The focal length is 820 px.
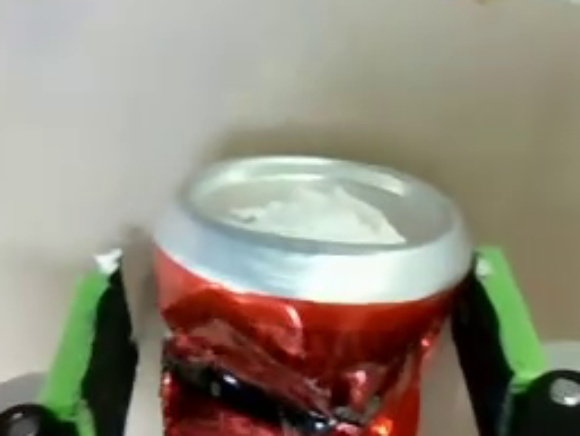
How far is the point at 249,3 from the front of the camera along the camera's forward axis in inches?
5.55

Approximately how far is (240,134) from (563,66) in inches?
2.33

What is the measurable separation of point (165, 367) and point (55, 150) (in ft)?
0.167

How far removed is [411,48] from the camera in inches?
5.51

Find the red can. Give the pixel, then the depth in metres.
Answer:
(301,396), 0.123 metres

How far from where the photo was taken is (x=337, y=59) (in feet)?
0.466

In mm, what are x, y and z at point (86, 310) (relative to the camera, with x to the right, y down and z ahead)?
(-32, 15, 129)

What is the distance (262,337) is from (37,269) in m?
0.063

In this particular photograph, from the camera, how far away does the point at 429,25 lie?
13.8cm

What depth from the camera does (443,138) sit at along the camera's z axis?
144 mm

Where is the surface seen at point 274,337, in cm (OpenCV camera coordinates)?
(-0.2, 1.8, 12.1)

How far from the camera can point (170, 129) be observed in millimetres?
150

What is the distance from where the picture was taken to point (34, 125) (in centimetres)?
15.3

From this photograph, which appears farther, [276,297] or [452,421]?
[452,421]

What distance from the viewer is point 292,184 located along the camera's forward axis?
0.439 ft

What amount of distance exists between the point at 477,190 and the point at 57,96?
80 mm
